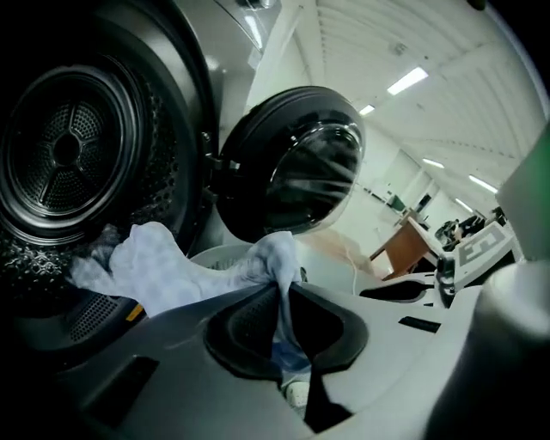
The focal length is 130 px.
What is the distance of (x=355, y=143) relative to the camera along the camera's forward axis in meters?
0.273

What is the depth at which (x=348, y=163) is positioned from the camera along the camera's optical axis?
315mm

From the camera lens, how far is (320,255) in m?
0.846

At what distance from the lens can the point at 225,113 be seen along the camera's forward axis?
0.560 ft

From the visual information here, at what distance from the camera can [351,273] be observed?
2.650 feet

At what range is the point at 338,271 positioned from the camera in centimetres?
78.6

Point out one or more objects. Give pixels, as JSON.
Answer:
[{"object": "drum", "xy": [69, 155]}]

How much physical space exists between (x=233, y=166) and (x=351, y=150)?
0.287 meters

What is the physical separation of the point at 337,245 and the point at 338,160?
1.039m

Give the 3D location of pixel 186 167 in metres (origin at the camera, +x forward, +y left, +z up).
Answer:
(0.177, 0.149, 0.085)

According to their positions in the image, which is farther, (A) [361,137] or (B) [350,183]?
(B) [350,183]

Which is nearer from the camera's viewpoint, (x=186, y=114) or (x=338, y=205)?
(x=186, y=114)

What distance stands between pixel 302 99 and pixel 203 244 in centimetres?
38.3

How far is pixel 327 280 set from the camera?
2.290 ft

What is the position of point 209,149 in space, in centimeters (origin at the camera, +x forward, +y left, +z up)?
(18.6, 11.6, 11.8)

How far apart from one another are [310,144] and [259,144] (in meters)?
0.093

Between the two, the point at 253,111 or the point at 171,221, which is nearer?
the point at 253,111

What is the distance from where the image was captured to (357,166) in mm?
354
